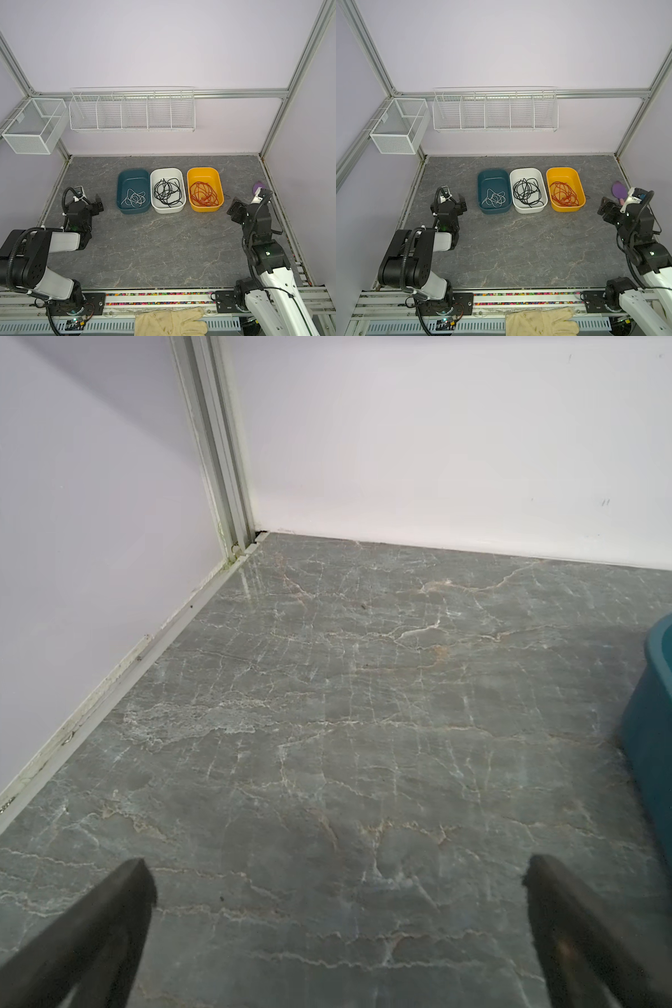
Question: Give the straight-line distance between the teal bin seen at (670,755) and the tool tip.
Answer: The teal bin seen at (670,755) lies roughly 6.6 in from the fingertips.

